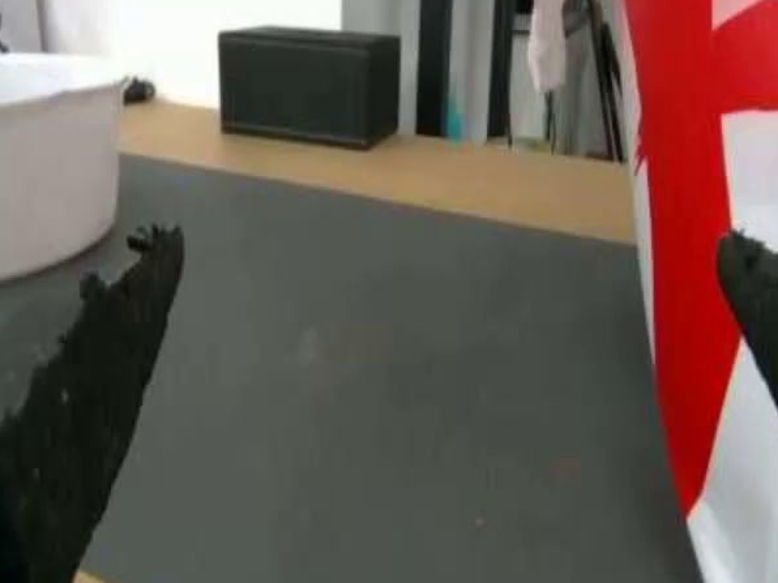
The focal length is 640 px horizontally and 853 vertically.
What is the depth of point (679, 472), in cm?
23.4
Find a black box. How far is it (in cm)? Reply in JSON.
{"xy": [290, 84], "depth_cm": 77.0}
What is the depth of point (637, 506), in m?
0.270
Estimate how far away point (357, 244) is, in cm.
50.8
